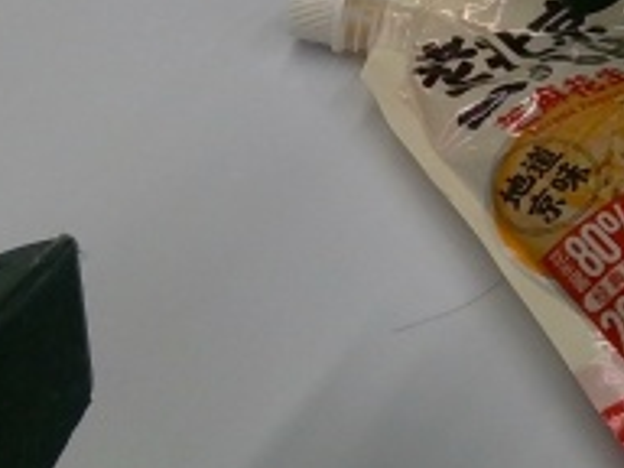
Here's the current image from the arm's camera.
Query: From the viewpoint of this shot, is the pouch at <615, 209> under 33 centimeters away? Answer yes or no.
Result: yes
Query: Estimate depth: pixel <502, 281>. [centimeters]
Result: ~16.1 centimeters
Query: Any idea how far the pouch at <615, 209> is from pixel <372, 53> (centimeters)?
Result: ~8.4 centimeters
